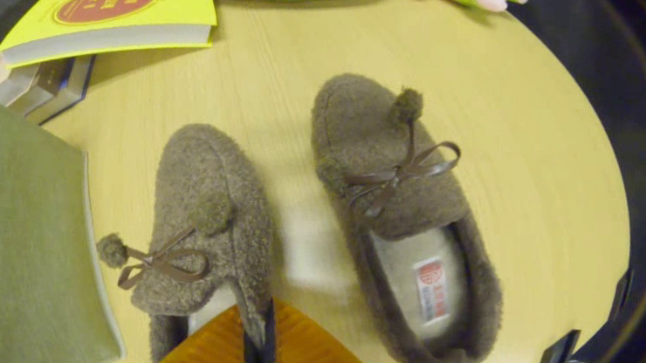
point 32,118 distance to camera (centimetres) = 22.2
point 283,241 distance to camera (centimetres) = 19.9
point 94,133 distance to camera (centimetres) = 24.5
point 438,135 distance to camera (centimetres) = 24.3
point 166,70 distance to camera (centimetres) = 28.4
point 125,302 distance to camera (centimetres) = 17.4
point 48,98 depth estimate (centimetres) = 21.3
